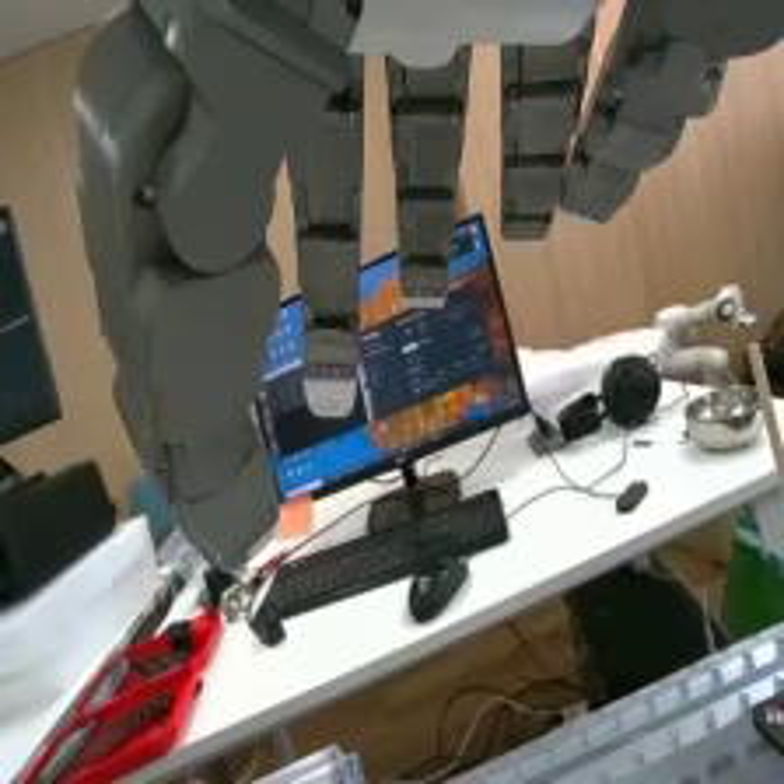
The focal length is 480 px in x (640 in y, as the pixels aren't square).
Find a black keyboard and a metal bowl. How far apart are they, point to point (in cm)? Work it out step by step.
Black keyboard: at (477, 523), depth ≈ 81.2 cm
Metal bowl: at (722, 421), depth ≈ 73.4 cm
Difference across the image ≈ 39.0 cm
Depth difference = 81.2 - 73.4 = 7.8 cm
Straight-line distance = sqrt(difference across the image^2 + depth difference^2) = sqrt(39.0^2 + 7.8^2) = 39.8 cm
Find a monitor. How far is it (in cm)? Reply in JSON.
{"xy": [428, 379], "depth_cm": 99.2}
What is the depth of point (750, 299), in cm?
282.2
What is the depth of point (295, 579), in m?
0.886
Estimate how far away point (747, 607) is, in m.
1.126
